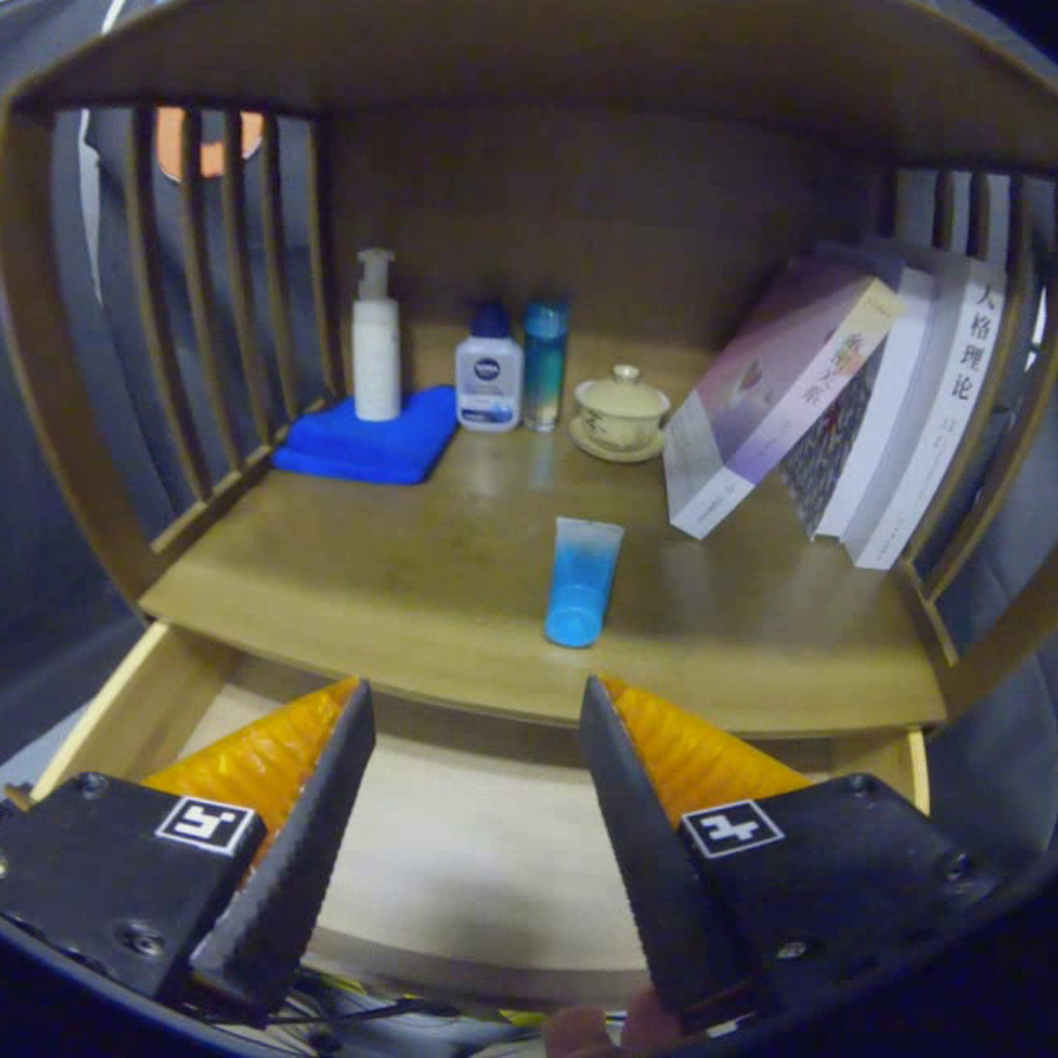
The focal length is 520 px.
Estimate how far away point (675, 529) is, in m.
0.366
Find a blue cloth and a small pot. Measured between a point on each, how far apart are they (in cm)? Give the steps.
Blue cloth: pixel (335, 446), depth ≈ 41.9 cm
Small pot: pixel (624, 405), depth ≈ 41.1 cm
Offset in the image plane ≈ 24.0 cm
Depth offset = 41.9 − 41.1 = 0.8 cm
Straight-line distance = √(offset in the image plane² + depth offset²) = √(24.0² + 0.8²) = 24.0 cm
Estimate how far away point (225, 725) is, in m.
0.314
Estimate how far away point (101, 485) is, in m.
0.246
